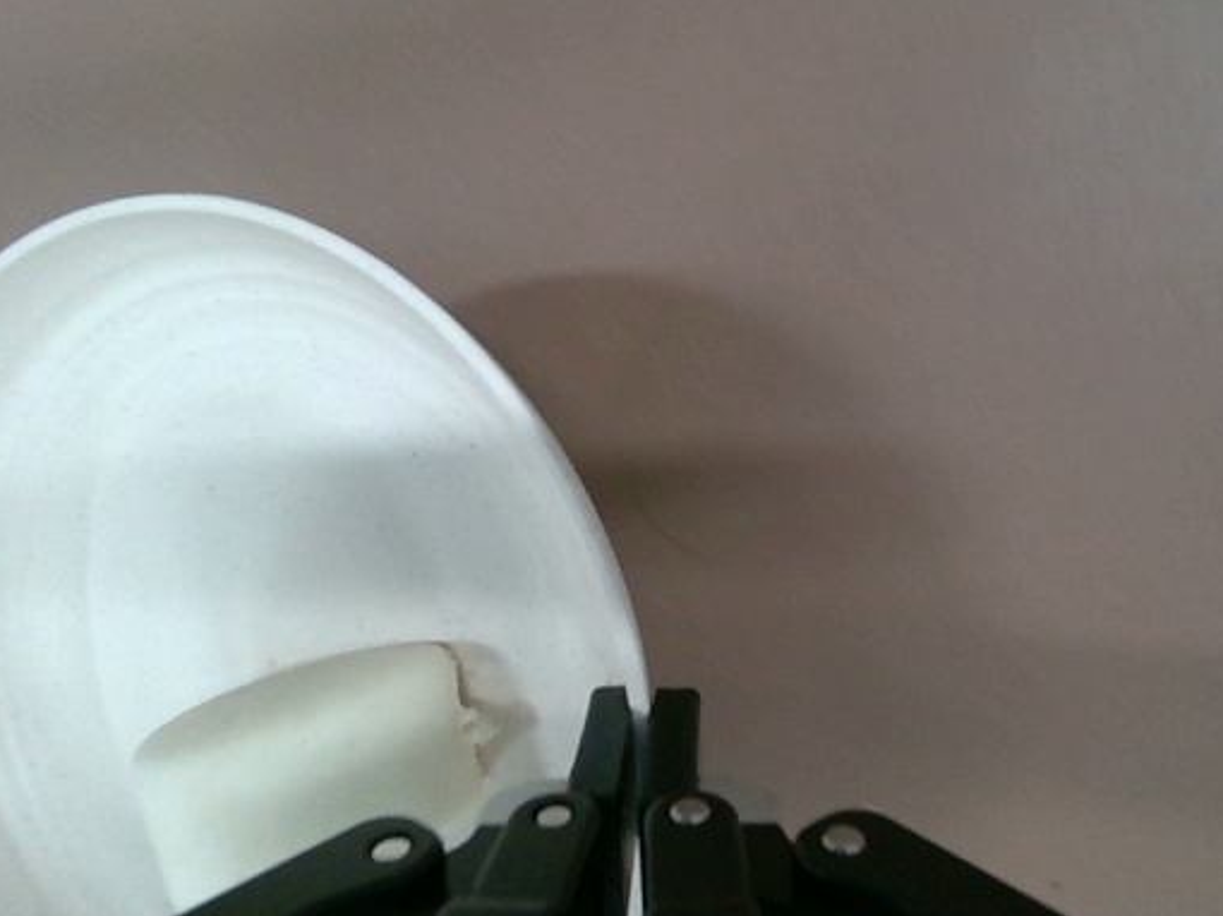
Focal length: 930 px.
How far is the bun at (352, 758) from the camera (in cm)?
17.7
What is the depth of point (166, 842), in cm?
17.9
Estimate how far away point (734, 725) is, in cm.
24.8
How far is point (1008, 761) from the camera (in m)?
0.235
